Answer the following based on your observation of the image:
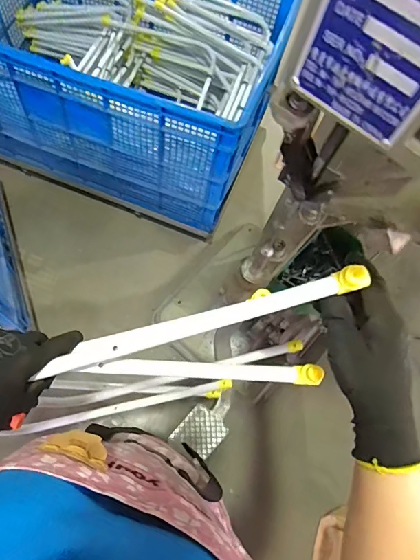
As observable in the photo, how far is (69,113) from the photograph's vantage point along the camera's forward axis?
3.832 feet

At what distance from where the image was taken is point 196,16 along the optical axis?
1.47m

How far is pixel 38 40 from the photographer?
5.655 ft

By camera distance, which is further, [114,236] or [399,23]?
[114,236]

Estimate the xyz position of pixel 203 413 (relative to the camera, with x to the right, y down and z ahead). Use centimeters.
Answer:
(-2.6, 41.8, 122.4)

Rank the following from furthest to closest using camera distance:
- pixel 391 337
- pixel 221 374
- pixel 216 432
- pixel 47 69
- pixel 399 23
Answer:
pixel 216 432 → pixel 47 69 → pixel 221 374 → pixel 391 337 → pixel 399 23

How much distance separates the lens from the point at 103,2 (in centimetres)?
163.4

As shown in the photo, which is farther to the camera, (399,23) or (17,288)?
(17,288)

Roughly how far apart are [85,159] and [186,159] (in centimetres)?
38.8

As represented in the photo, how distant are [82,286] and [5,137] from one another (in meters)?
0.61

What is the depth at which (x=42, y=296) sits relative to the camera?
151.8cm

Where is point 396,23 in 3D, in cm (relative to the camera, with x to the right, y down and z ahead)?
(8.1, -11.3, 20.3)

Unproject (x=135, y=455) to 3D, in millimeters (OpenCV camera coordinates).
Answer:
(-69, 161, 351)

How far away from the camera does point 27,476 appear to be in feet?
0.72

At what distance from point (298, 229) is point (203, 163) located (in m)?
0.69

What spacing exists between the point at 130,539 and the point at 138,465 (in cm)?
13.4

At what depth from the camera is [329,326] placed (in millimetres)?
367

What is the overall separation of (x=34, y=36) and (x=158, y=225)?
0.96 m

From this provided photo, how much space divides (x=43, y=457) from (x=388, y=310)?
0.960ft

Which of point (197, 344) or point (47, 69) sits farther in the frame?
point (197, 344)

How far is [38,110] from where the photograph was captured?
1234 millimetres

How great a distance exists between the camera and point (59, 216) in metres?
1.60

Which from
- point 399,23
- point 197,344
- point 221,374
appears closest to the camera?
point 399,23
